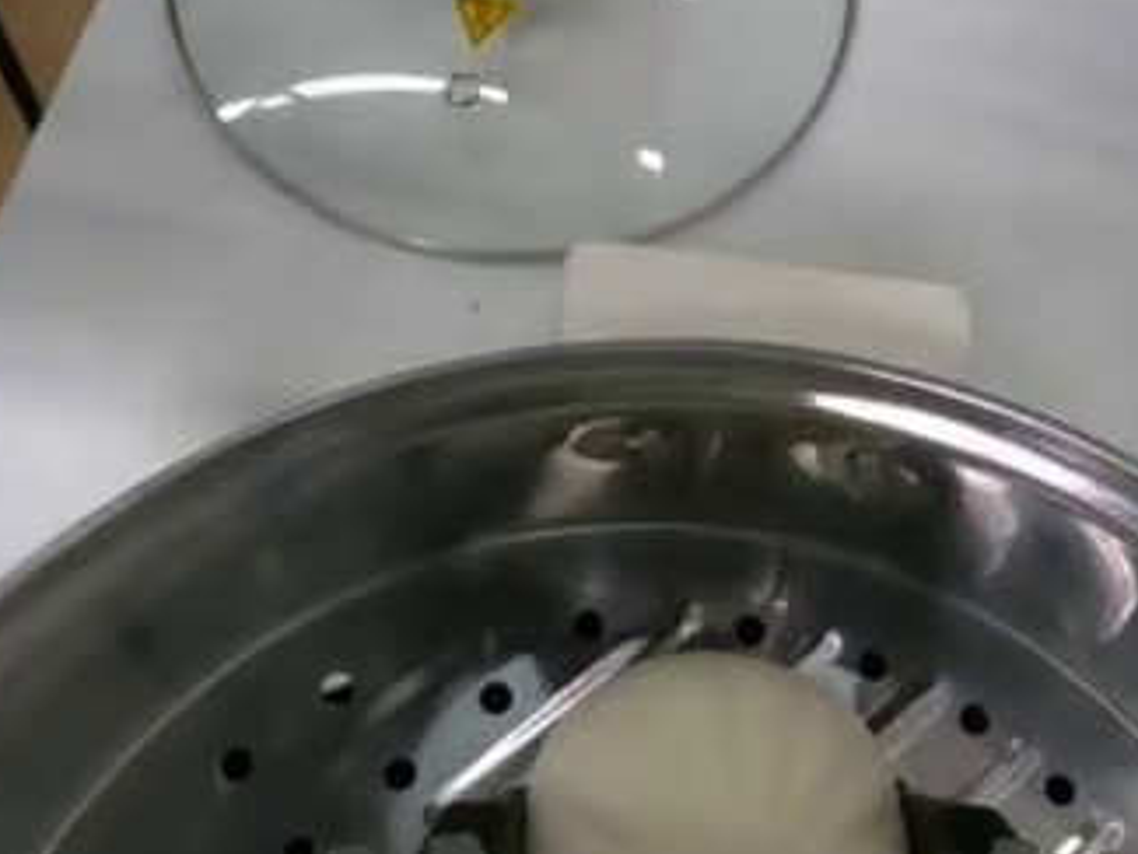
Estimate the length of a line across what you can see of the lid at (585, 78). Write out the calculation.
Real span ≈ 25.5 cm
Edges: (194, 78), (835, 78)
Span in pixels = 835 - 194 = 641 px
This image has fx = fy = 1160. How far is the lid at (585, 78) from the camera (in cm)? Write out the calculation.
Distance from the camera = focal length × real span / span in pixels = 1160 × 25.5 / 641 = 46.1 cm
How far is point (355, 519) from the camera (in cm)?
21.5
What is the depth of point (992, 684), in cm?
24.6
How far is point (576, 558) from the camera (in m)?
0.245
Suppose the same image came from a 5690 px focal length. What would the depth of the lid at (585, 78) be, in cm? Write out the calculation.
Distance from the camera = focal length × real span / span in pixels = 5690 × 25.5 / 641 = 226.4 cm
